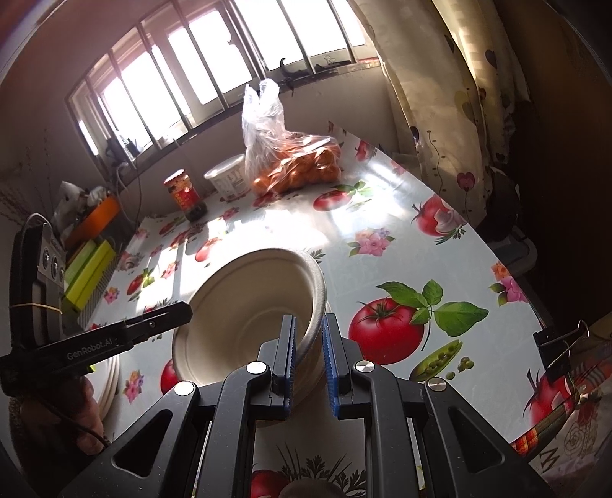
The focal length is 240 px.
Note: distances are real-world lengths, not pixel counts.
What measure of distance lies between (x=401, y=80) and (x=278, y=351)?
1.778 feet

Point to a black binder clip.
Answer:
[555, 345]

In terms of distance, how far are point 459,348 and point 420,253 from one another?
119mm

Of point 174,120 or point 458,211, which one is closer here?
point 458,211

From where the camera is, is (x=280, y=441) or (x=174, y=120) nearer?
(x=280, y=441)

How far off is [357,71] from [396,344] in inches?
28.80

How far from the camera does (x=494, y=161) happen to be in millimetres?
591

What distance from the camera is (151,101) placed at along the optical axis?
1.763ft

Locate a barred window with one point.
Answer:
(214, 77)

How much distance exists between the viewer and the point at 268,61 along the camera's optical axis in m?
0.561

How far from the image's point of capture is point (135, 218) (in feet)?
2.464

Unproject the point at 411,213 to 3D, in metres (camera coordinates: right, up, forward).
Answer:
(0.145, 0.065, 0.294)

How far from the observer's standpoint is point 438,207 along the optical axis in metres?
0.266

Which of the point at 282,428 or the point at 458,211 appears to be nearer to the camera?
the point at 282,428

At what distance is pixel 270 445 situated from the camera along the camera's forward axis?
153 millimetres

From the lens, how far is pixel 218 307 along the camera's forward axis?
20.0 cm

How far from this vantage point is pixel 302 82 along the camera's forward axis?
0.550 metres

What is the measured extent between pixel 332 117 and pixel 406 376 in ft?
2.265

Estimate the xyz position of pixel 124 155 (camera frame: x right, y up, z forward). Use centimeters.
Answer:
(-67.6, 39.4, 62.3)
